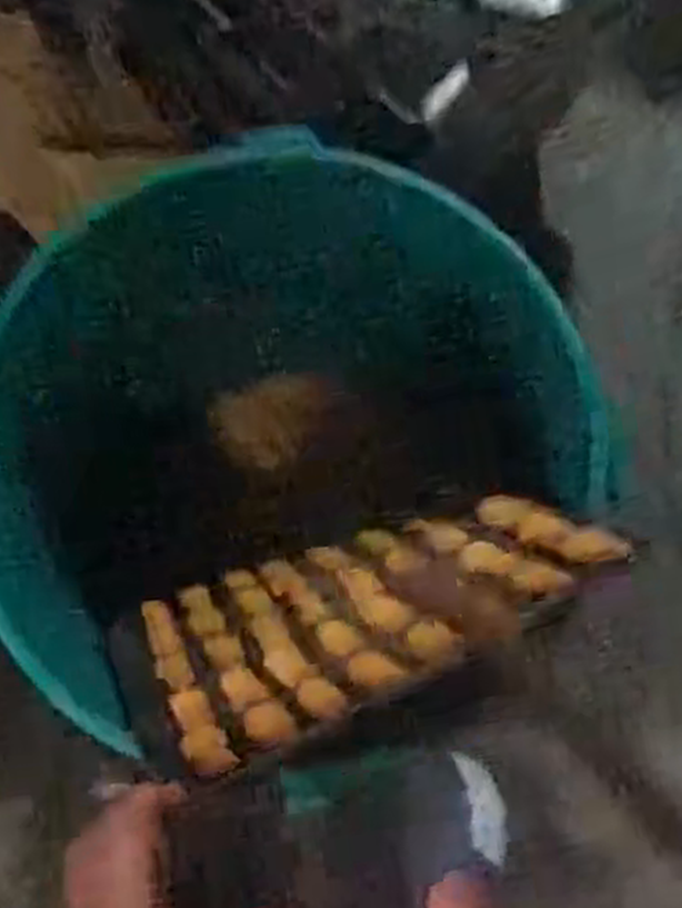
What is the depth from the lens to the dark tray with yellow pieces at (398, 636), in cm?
80.6
